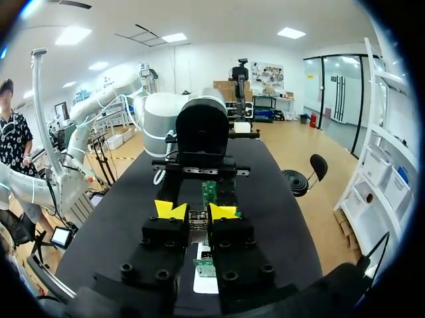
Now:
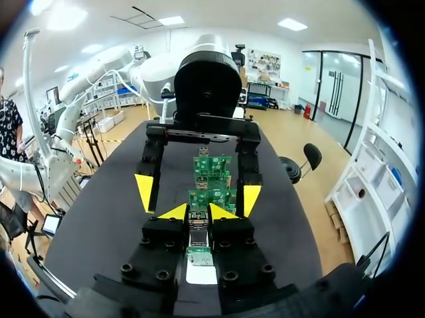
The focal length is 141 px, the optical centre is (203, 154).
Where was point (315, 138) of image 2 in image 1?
[321, 146]
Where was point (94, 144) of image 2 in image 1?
[104, 161]
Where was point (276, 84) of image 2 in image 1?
[281, 95]
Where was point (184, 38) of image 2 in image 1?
[188, 55]
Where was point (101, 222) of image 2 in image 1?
[115, 239]
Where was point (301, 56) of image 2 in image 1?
[302, 64]
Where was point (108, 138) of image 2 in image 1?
[117, 155]
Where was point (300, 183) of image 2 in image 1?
[308, 195]
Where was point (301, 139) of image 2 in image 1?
[307, 149]
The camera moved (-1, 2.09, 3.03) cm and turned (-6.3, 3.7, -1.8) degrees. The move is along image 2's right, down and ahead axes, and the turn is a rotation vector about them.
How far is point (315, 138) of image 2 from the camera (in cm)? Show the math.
Match in image 1: (321, 146)
Lens distortion: too large to triangulate
Depth ≈ 224.9 cm
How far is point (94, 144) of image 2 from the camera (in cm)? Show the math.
Match in image 1: (104, 161)
Lens distortion: too large to triangulate
Depth ≈ 127.4 cm
